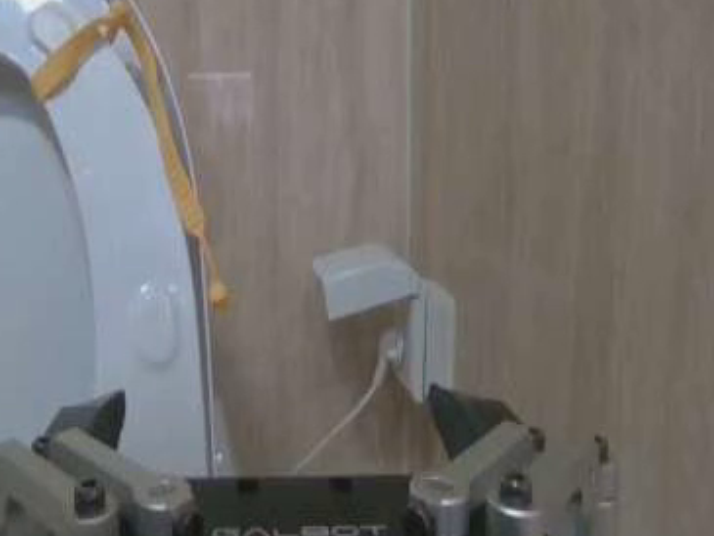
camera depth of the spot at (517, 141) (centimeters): 62
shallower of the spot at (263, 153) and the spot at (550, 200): spot at (550, 200)
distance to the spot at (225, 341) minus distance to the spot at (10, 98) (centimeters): 32
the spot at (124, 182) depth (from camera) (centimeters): 48
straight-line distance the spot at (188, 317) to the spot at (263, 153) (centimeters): 38
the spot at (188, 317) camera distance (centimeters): 48
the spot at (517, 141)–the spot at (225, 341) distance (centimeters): 41
